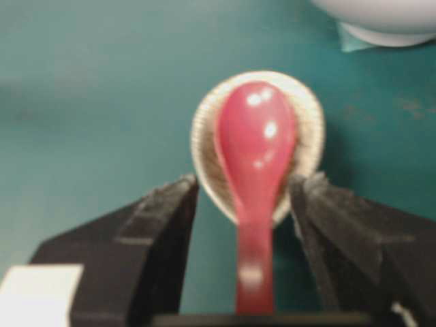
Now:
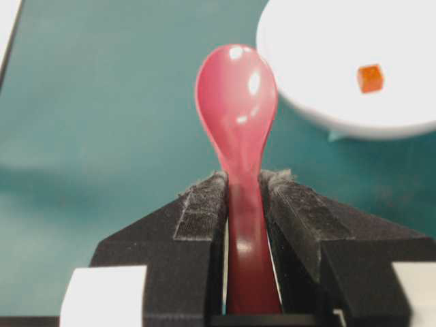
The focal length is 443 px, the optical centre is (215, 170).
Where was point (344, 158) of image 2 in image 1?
[362, 69]
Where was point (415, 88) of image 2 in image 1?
out of view
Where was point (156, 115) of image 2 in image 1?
[142, 29]
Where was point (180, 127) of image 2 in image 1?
[169, 40]
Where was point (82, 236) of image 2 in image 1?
[47, 153]
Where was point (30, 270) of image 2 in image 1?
out of view
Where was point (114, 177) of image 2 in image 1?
[90, 91]
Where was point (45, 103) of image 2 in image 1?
[13, 18]
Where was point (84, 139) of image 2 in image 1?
[57, 54]
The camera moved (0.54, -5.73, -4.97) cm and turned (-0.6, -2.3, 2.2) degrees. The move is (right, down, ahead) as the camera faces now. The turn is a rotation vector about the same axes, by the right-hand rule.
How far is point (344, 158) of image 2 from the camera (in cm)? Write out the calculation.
In image 1: (362, 69)
Lens distortion: small
Corrected for the turn = (362, 69) rotated by (0.6, 2.3, -2.2) degrees = (378, 57)
Shift in y = 57 - 158 = -101 px
Pixels from centre = 57 - 170 = -113 px
Depth = (focal length · move down - pixels from centre · move ahead) / shift = (443 · (-5.73) - (-113) · (-4.97)) / (-101) = (-2538.39 - 561.61) / (-101) = -3100 / (-101) = 30.7 cm
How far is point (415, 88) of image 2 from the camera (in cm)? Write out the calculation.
In image 1: out of view, so can't triangulate
Estimated depth ≈ 30.7 cm
